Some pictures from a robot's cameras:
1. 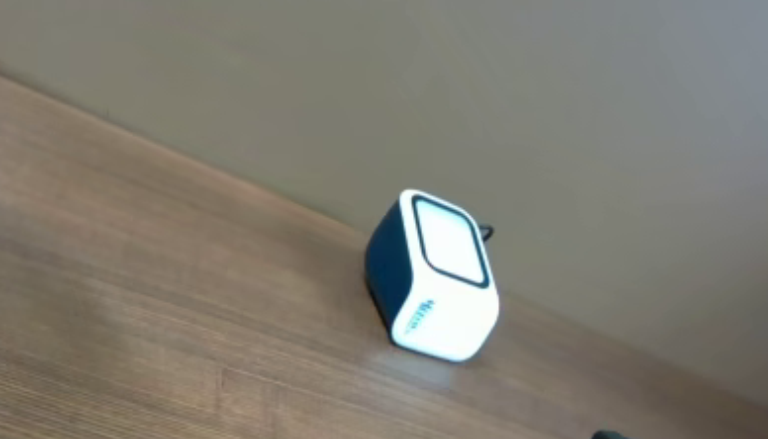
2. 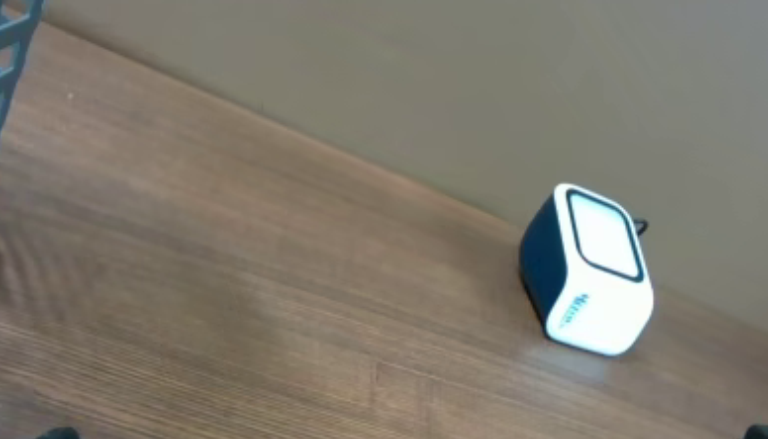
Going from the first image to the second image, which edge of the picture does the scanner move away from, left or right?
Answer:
left
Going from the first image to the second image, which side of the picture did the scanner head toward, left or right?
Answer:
right
